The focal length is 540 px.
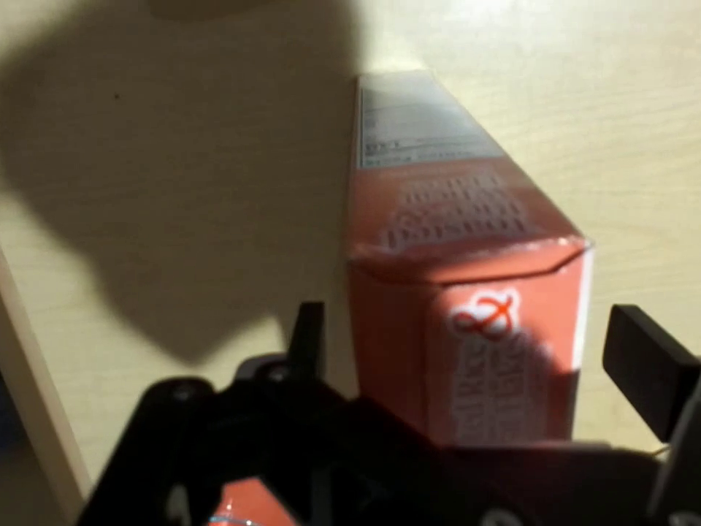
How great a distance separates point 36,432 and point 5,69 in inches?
14.71

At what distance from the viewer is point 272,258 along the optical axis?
0.41 meters

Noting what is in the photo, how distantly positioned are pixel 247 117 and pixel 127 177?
0.10m

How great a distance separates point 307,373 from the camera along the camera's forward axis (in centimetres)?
12.0

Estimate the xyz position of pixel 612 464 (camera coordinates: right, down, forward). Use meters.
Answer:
(0.045, 0.034, 0.090)

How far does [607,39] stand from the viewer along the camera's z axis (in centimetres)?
33.5

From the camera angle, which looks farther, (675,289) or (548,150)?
(675,289)

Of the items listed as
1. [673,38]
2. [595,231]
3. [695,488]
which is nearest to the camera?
[695,488]

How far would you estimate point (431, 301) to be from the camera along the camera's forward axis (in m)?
0.11

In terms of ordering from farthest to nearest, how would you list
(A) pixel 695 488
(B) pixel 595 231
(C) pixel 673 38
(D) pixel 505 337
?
(B) pixel 595 231 → (C) pixel 673 38 → (D) pixel 505 337 → (A) pixel 695 488

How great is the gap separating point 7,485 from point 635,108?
2.873 ft

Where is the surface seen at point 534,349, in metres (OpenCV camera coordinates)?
(0.039, 0.019, 0.114)

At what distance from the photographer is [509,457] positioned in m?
0.09

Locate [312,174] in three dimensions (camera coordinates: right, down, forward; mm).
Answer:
(-27, -63, 379)

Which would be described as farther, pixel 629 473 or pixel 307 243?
pixel 307 243

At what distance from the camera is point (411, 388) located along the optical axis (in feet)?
0.39

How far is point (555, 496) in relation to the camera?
8.4cm

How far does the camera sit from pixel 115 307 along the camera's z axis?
0.43 metres

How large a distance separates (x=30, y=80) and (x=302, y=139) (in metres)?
0.18

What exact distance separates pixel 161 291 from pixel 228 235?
0.08m

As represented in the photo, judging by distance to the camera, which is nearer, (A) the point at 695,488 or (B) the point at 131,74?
(A) the point at 695,488

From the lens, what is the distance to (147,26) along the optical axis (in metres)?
0.34

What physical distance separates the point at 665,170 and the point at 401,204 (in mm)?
322
